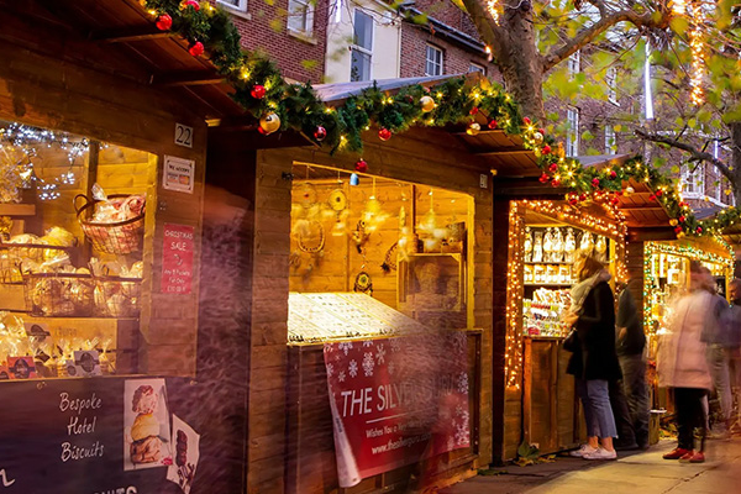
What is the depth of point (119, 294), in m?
5.543
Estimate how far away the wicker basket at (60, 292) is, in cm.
539.1
